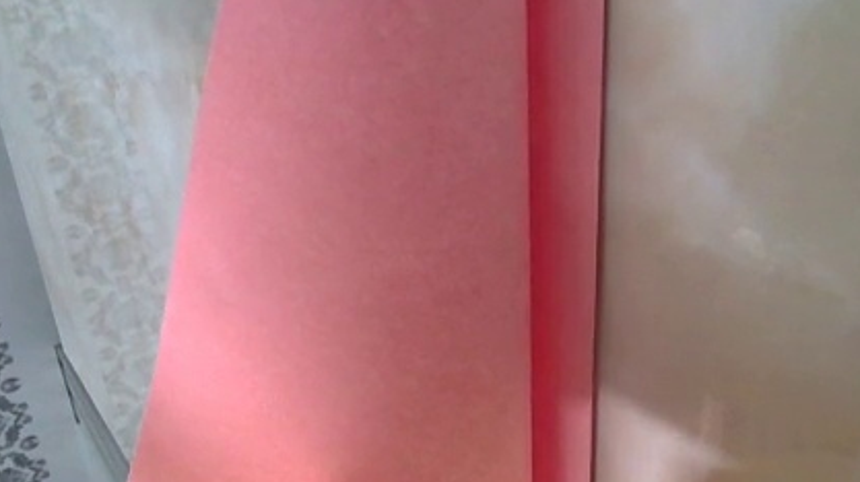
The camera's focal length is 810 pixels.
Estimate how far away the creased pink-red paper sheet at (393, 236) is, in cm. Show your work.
True span ≈ 4.8 cm
Opposite edges: (179, 230), (595, 242)
Span in the image = √((595 - 179)² + (242 - 230)²) = 416 px
Depth = focal length · true span / span in the image = 810 · 4.8 / 416 = 9.3 cm
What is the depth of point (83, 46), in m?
0.270
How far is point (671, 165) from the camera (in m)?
0.079
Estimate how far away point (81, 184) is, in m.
0.350
